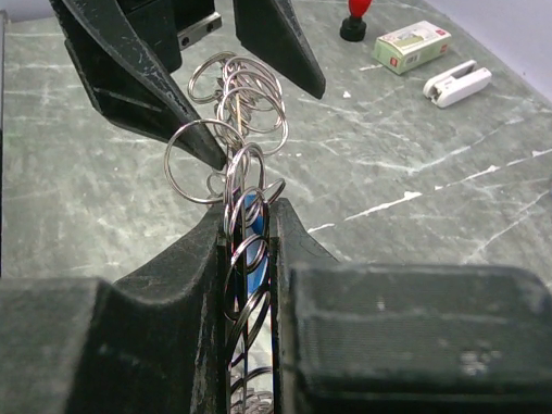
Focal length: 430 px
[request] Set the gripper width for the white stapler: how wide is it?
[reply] roughly 44 millimeters
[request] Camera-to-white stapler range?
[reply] roughly 587 millimeters
